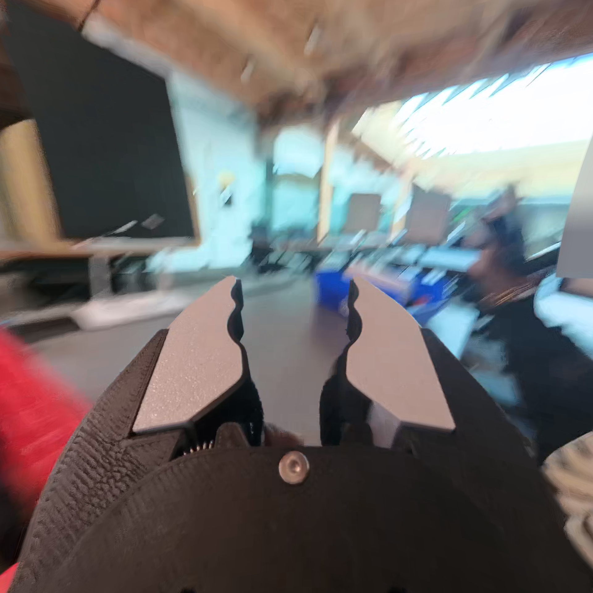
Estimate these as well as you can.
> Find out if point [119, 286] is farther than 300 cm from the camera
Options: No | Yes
No
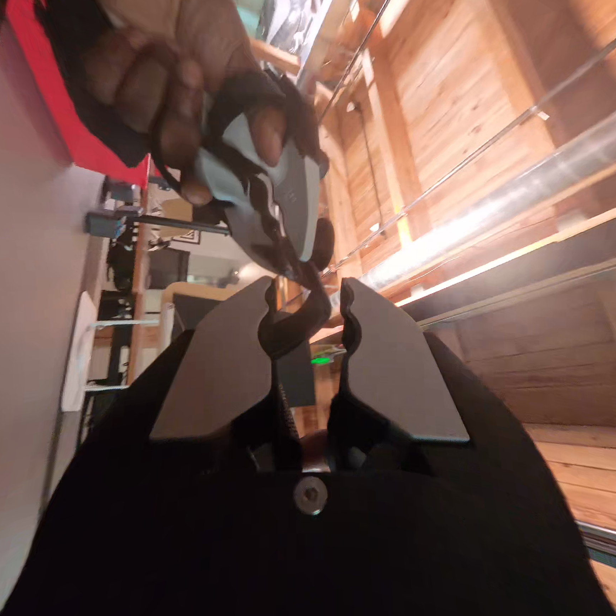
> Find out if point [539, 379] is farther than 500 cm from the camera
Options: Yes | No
No
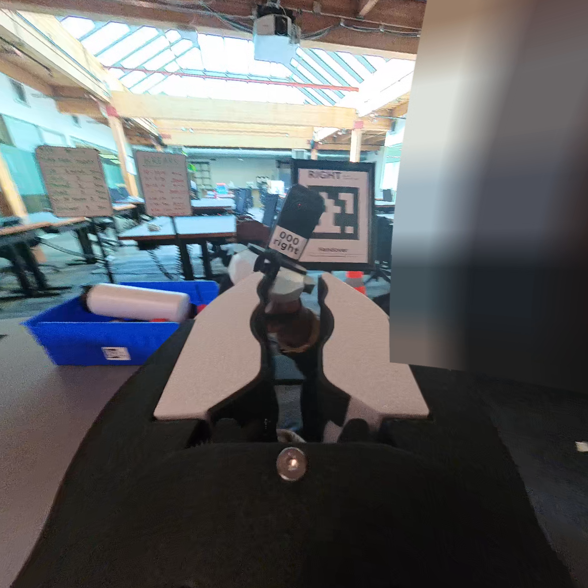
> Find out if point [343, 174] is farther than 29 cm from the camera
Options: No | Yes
Yes
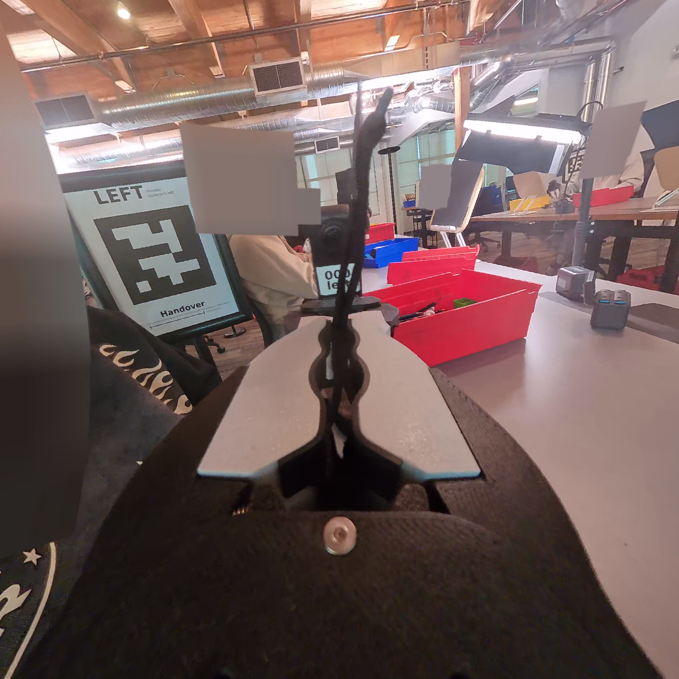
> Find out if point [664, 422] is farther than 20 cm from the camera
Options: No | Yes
Yes
